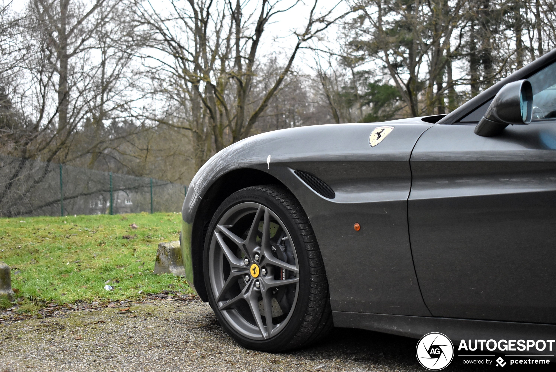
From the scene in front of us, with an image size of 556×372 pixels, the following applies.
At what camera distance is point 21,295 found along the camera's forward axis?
383cm

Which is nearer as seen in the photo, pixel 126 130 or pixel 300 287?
pixel 300 287

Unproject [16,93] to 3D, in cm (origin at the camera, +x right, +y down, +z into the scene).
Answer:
(-674, -238, 1245)

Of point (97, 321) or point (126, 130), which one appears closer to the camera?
point (97, 321)

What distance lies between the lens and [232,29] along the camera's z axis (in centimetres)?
1820

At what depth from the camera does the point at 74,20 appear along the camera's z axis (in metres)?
14.4

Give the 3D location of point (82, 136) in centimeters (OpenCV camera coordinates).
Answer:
(-770, -194, 1902)

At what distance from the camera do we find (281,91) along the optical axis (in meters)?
22.6

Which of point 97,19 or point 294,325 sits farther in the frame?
point 97,19

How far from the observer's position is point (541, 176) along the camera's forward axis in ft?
5.41

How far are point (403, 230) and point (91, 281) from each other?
378cm

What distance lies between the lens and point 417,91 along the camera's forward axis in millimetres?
16203

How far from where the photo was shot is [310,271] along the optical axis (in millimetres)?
2225

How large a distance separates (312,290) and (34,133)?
48.7 feet

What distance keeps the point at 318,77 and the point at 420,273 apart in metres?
20.9

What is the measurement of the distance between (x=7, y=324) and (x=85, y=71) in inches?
576

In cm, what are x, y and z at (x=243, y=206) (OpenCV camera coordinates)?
(-18, 11, 251)

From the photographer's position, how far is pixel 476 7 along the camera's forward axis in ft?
41.7

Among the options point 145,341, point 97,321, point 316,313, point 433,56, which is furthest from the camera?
point 433,56

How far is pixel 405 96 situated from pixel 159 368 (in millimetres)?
15101

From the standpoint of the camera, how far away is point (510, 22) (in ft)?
39.8

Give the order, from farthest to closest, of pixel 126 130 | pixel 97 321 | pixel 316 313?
pixel 126 130, pixel 97 321, pixel 316 313

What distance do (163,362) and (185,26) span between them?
17791mm
